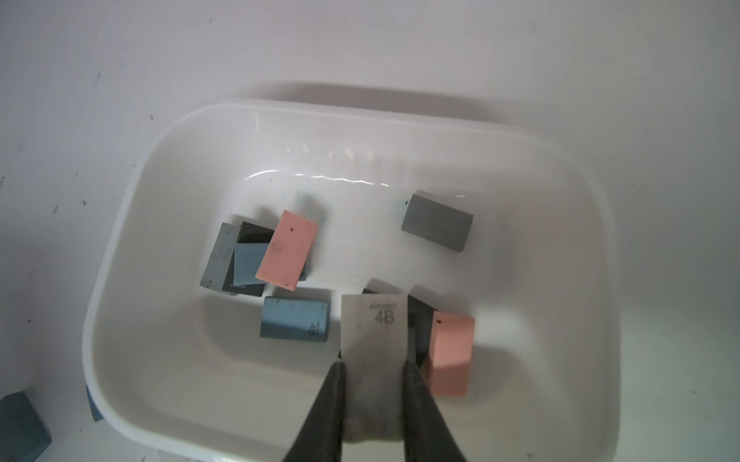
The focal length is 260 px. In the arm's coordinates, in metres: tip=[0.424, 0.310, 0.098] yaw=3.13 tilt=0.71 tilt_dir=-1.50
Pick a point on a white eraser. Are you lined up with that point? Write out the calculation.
White eraser: at (374, 315)
Spot straight below the gripper: (372, 376)
Offset right in the picture: about 0.001 m
Offset up in the picture: about 0.020 m
Picture right, in the arm's axes = (cos(yaw), sin(yaw)) = (cos(3.13), sin(3.13)) = (-1.000, 0.012)
Picture up, in the arm's axes = (-sin(yaw), cos(yaw)) = (-0.012, -1.000)
Move = offset right * picture right + offset up * picture up = 0.001 * (-1.000, 0.012) + 0.020 * (-0.012, -1.000) = (-0.001, -0.020) m
New position = tip + move = (0.424, 0.310) + (-0.001, -0.020) = (0.423, 0.290) m
Distance to move = sqrt((-0.001)^2 + (-0.020)^2) = 0.02002 m
Lined up (within 0.02 m)? 0.02002 >= 0.02, so no
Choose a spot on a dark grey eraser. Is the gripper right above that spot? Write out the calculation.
Dark grey eraser: at (435, 222)
Spot straight below the gripper: (372, 376)
Offset right in the picture: about 0.039 m
Offset up in the picture: about 0.074 m
Picture right, in the arm's axes = (cos(yaw), sin(yaw)) = (cos(3.13), sin(3.13)) = (-1.000, 0.012)
Picture up, in the arm's axes = (-sin(yaw), cos(yaw)) = (-0.012, -1.000)
Move = offset right * picture right + offset up * picture up = 0.039 * (-1.000, 0.012) + 0.074 * (-0.012, -1.000) = (-0.040, -0.074) m
New position = tip + move = (0.424, 0.310) + (-0.040, -0.074) = (0.384, 0.236) m
Distance to move = sqrt((-0.040)^2 + (-0.074)^2) = 0.084 m
Lined up (within 0.02 m)? 0.084 >= 0.02, so no
